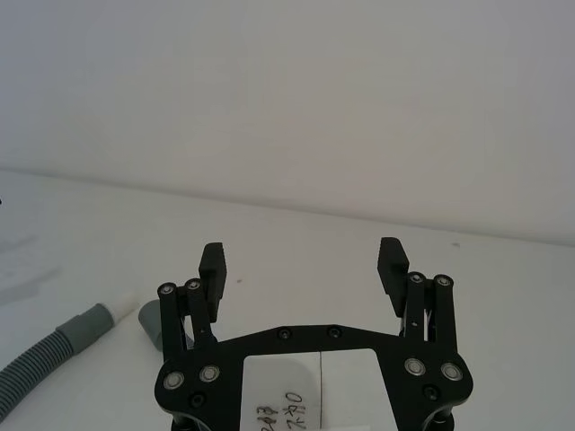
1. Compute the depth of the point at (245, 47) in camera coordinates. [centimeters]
38.7 centimeters
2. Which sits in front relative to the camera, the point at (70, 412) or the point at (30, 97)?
the point at (70, 412)
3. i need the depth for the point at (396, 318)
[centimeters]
32.5 centimeters
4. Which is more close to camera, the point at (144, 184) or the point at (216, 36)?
the point at (216, 36)
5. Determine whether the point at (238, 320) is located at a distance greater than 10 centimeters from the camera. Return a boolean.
true
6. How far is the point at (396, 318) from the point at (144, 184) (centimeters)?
38.9 centimeters
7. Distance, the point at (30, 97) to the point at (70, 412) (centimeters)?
41.5 centimeters
